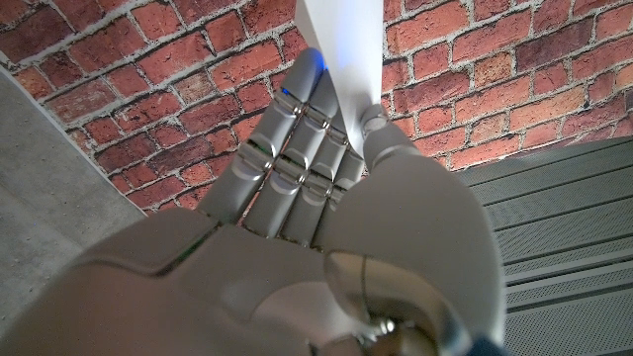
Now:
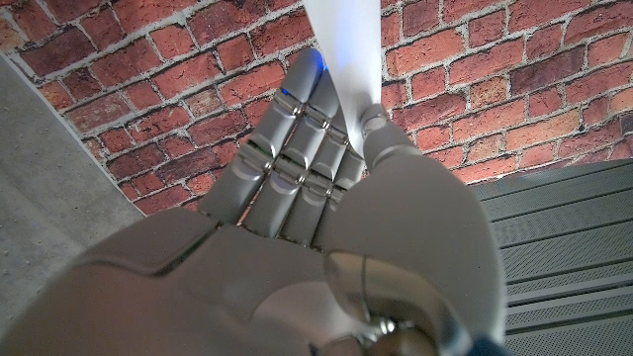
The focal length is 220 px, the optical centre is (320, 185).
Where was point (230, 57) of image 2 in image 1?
[221, 37]
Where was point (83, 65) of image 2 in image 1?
[60, 49]
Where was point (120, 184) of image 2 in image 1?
[110, 177]
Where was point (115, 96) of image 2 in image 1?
[98, 82]
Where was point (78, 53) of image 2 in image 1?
[54, 36]
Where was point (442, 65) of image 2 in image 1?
[445, 41]
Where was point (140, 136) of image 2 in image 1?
[129, 126]
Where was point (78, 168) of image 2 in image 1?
[64, 161]
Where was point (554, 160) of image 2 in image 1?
[557, 139]
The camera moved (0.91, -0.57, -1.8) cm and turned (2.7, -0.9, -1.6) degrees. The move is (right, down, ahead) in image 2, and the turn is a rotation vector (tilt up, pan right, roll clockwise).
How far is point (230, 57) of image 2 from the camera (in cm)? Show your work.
Same point in image 1: (221, 37)
Lens distortion: small, but non-square pixels can throw off triangulation
Estimated depth ≈ 54.7 cm
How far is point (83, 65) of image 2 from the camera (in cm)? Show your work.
Same point in image 1: (60, 49)
Lens distortion: small, but non-square pixels can throw off triangulation
Estimated depth ≈ 55.2 cm
